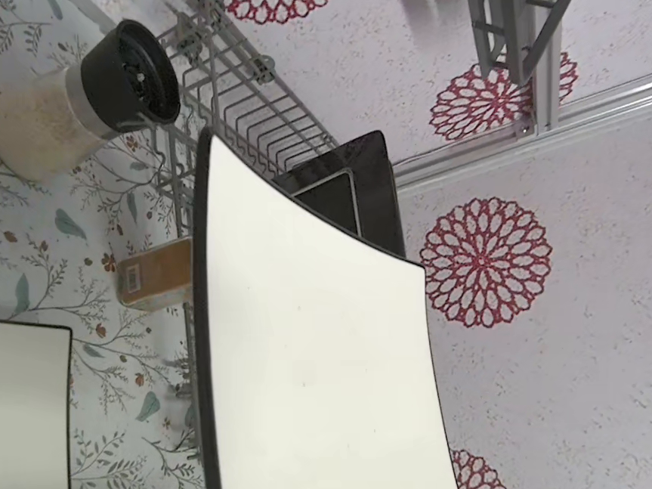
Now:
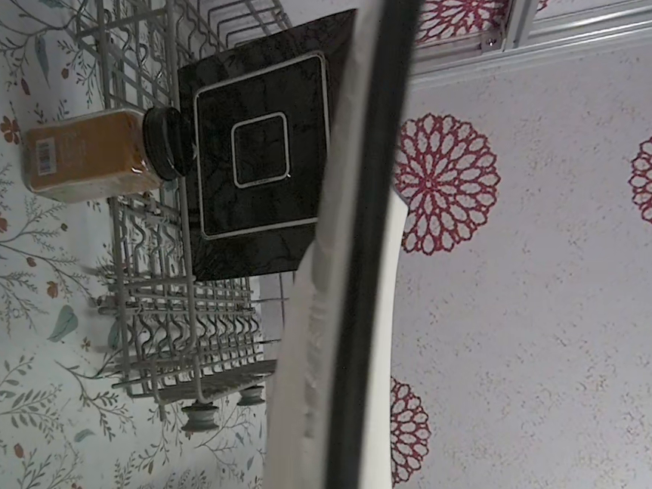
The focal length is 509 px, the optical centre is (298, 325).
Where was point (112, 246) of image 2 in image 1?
[186, 342]
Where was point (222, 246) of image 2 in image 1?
hidden
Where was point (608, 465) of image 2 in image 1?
out of view
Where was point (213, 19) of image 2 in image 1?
[271, 151]
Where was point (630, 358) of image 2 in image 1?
out of view
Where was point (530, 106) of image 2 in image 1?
[572, 178]
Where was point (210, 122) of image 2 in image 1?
hidden
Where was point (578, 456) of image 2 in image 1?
out of view
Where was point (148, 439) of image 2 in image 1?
out of view
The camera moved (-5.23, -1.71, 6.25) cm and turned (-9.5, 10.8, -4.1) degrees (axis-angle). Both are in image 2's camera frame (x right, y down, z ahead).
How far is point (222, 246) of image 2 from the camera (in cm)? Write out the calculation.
Match in image 1: hidden, so can't triangulate
Estimated depth ≈ 51.0 cm
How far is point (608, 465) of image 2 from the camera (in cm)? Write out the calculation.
Match in image 1: out of view, so can't triangulate
Estimated depth ≈ 73.5 cm
